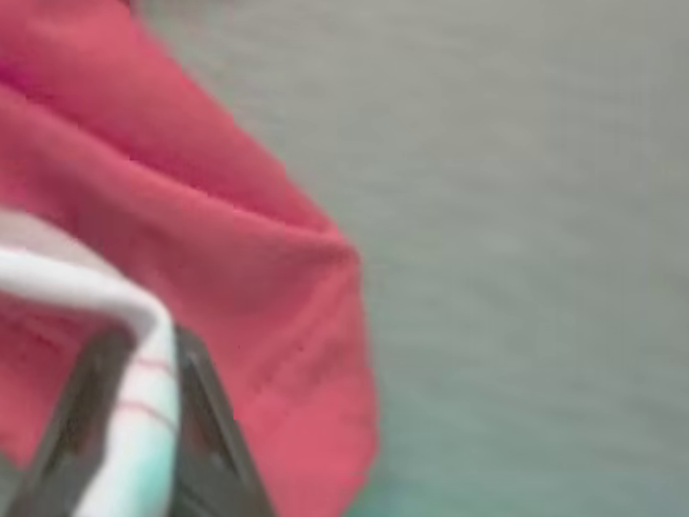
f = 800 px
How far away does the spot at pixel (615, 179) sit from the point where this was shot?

About 18.3 centimeters.

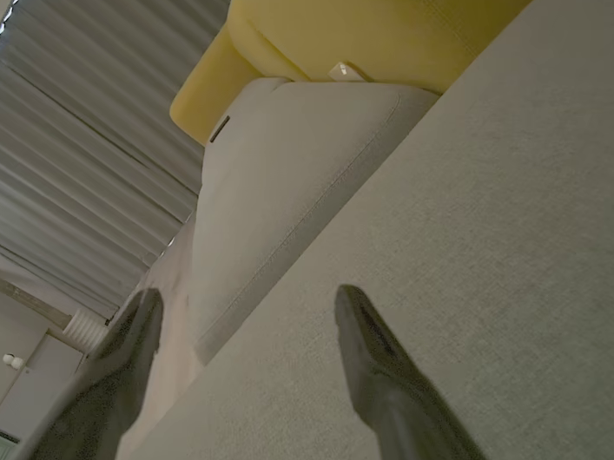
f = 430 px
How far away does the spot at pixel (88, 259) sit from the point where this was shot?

About 377.5 centimeters.

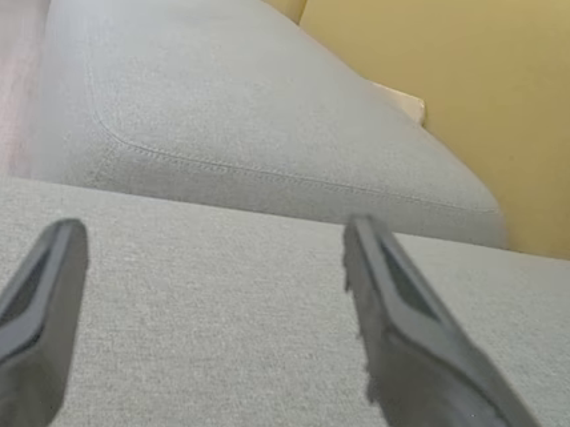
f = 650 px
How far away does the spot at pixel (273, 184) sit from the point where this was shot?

About 70.5 centimeters.

